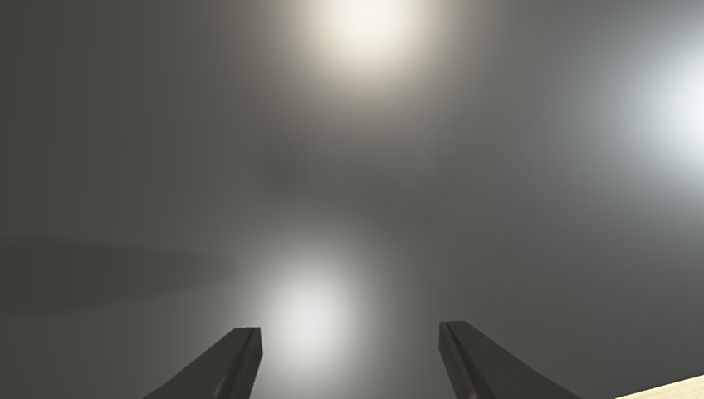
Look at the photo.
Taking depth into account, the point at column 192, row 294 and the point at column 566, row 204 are 17.2 cm apart.
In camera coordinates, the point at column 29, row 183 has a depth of 16.3 cm.
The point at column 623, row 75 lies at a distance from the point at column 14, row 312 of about 28.3 cm.
